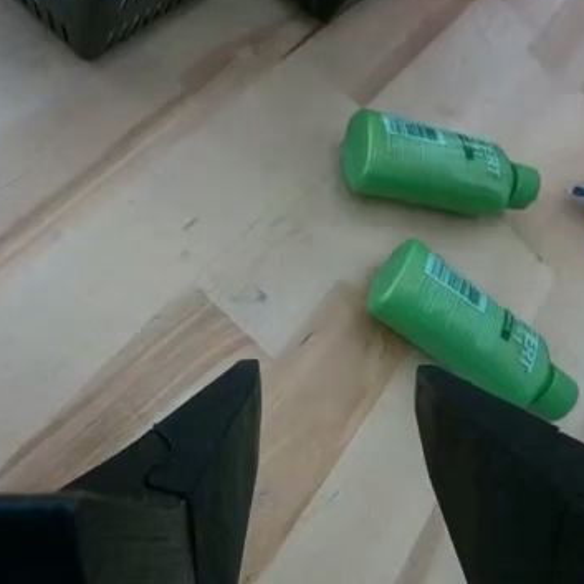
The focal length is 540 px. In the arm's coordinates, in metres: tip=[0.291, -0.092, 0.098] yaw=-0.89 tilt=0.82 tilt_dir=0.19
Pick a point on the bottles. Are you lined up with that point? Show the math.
Bottles: at (469, 326)
Going straight down, the gripper lands at: (200, 428)
Gap right in the image ≈ 0.095 m
Gap up in the image ≈ 0.040 m
Image right, in the arm's axes = (cos(yaw), sin(yaw)) = (cos(-0.89), sin(-0.89)) = (0.629, -0.777)
Image up, in the arm's axes = (-sin(yaw), cos(yaw)) = (0.777, 0.629)
Move = gap right * image right + gap up * image up = 0.095 * (0.629, -0.777) + 0.040 * (0.777, 0.629) = (0.091, -0.049) m
New position = tip + move = (0.291, -0.092) + (0.091, -0.049) = (0.382, -0.141) m
Distance to move = sqrt(0.091^2 + (-0.049)^2) = 0.103 m
Lined up (within 0.02 m)? 0.103 >= 0.02, so no
